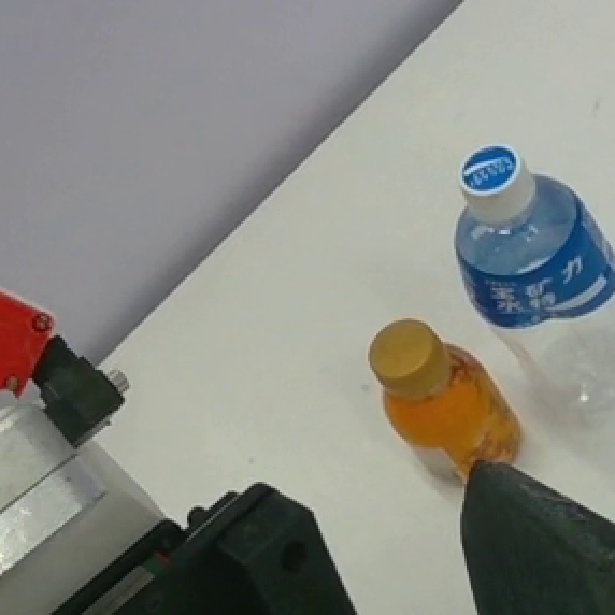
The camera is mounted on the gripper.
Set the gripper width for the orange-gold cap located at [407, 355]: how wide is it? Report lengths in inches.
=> 1.8 in
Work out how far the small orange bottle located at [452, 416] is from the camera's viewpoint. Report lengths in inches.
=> 20.7 in
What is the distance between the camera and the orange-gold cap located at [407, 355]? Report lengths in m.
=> 0.510 m
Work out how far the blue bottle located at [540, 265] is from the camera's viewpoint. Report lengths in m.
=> 0.446 m
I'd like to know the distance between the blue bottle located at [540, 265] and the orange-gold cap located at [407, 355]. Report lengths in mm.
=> 92 mm
